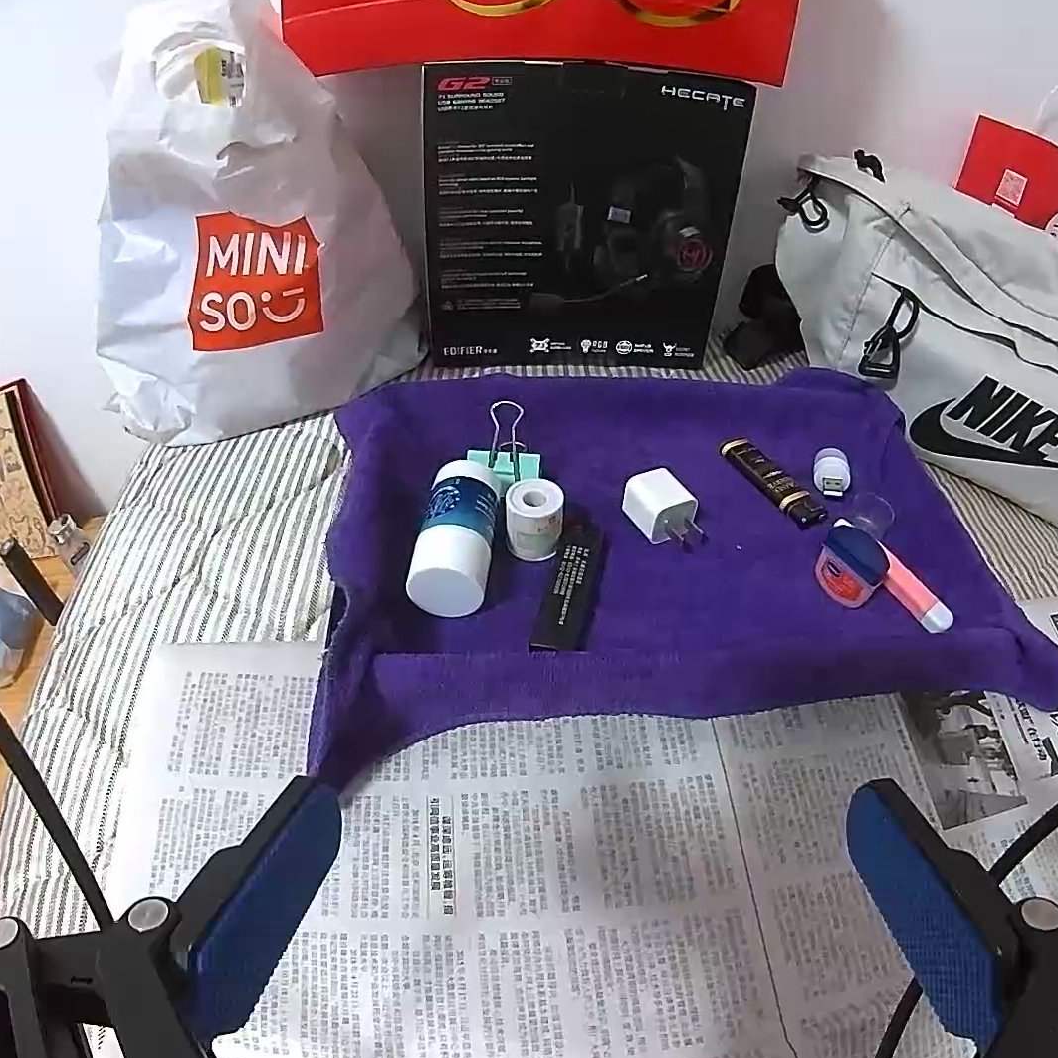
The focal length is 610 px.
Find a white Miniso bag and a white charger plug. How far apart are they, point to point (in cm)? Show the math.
White Miniso bag: at (236, 246), depth ~ 25.6 cm
White charger plug: at (658, 507), depth ~ 30.3 cm
Difference across the image ~ 28.0 cm
Depth difference = 30.3 - 25.6 = 4.7 cm
Distance = sqrt(difference across the image**2 + depth difference**2) = sqrt(28.0**2 + 4.7**2) = 28.4 cm
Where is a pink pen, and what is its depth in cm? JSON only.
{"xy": [914, 587], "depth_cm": 30.0}
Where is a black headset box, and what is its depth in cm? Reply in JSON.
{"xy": [582, 218], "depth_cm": 34.6}
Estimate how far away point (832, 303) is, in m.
0.366
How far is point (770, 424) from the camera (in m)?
0.381
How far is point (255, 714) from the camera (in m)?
0.242
